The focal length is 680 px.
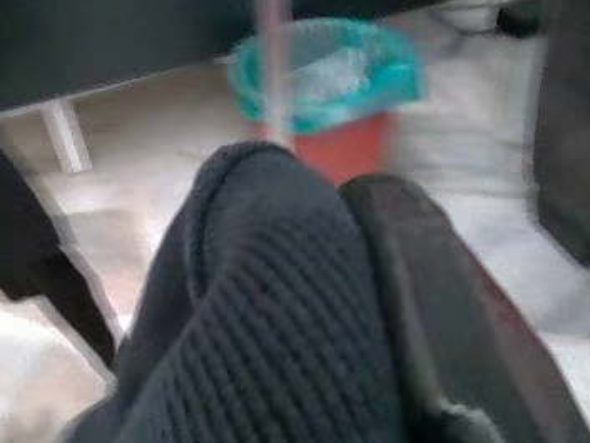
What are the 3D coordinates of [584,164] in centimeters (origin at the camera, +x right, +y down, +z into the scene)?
(38.5, -7.7, 94.7)

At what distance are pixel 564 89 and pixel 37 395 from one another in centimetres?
83.3

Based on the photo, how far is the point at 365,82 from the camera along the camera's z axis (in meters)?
1.043

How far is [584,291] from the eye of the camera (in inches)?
41.56

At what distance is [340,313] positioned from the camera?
65 mm

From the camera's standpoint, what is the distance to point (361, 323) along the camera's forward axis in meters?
0.066

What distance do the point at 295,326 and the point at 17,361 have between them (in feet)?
3.268

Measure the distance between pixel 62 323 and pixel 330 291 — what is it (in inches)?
25.22

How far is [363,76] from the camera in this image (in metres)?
1.051

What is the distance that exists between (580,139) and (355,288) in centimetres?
95.8

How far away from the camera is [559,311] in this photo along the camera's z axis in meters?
1.029

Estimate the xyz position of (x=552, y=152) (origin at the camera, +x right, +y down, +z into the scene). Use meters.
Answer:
(0.363, -0.098, 1.000)

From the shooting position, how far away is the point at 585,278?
107.3 cm

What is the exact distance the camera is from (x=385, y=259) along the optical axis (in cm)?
7.1

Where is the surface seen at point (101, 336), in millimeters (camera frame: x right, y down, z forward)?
(-208, 123, 707)

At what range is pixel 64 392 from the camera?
92.1 centimetres
